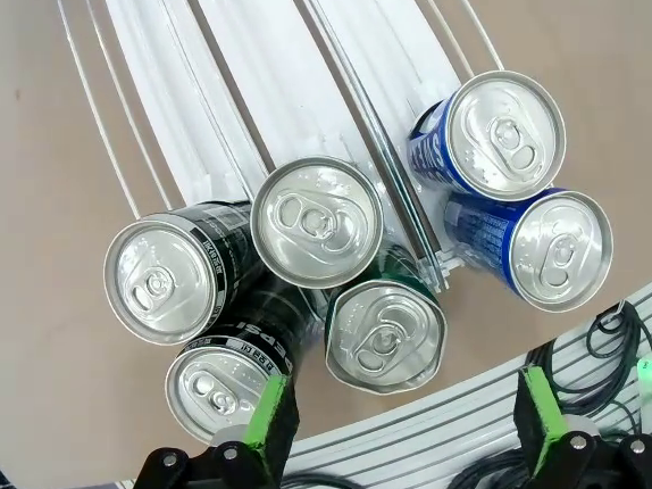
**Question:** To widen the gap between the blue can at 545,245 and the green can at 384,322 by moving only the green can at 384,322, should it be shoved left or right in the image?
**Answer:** left

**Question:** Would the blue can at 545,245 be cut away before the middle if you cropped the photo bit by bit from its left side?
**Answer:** no

